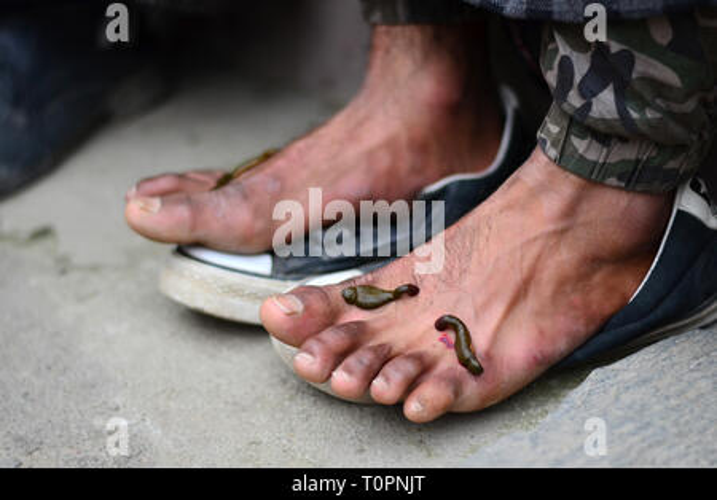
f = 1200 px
How far away does the leech on foot at <375, 295> sit from the point where this was shot? In inches, please. Round it.
25 in
What's the camera depth reading for the black and white sneaker at <287, 273>? In inches, please. Round it.
27 in
